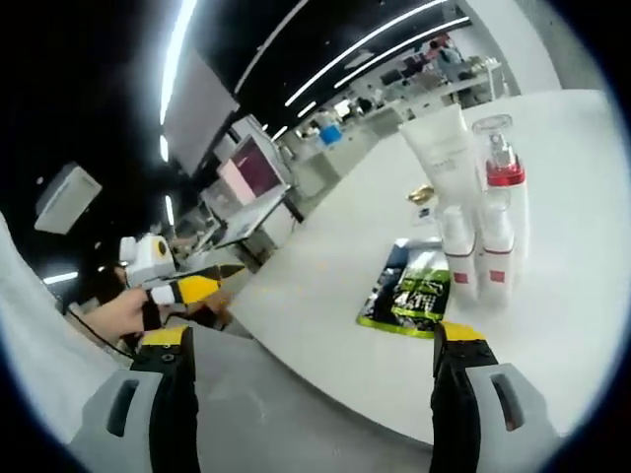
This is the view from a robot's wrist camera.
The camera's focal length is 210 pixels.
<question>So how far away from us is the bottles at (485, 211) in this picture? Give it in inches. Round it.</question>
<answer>4</answer>
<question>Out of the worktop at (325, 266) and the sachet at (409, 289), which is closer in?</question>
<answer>sachet</answer>
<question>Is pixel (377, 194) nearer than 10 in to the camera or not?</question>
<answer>no</answer>
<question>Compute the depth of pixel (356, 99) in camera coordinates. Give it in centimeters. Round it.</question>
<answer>387</answer>
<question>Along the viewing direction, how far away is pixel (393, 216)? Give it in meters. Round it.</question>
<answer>0.41</answer>
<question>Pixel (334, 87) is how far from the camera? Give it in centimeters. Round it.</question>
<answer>380</answer>
